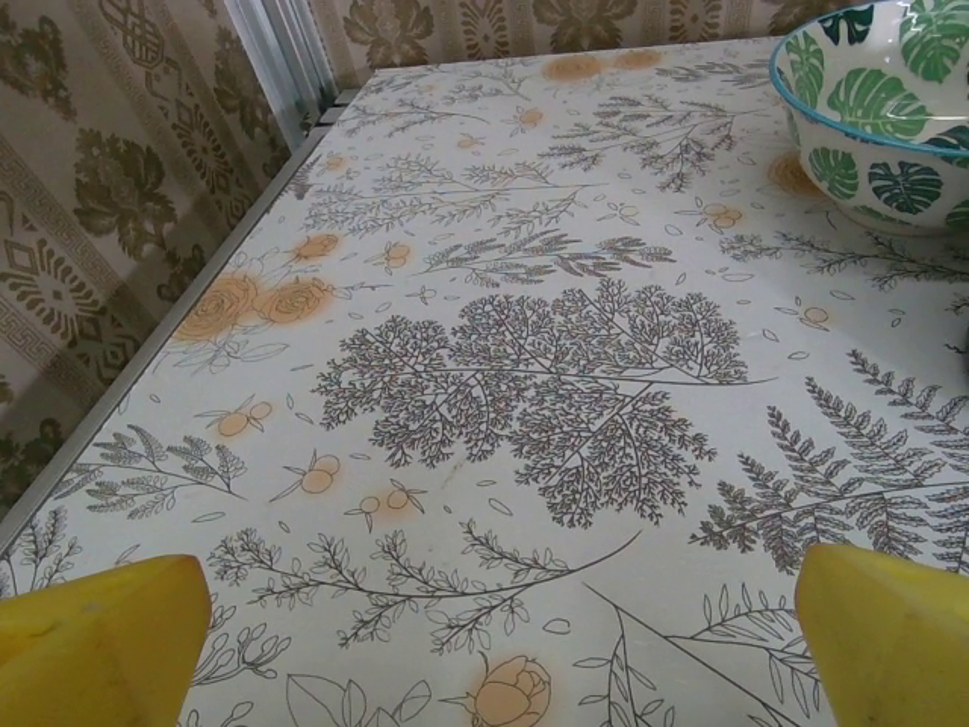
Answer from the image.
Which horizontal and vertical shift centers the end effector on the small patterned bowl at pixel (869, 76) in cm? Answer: 16.0 cm to the right, then 7.4 cm up
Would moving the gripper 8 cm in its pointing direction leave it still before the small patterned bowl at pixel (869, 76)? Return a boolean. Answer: True
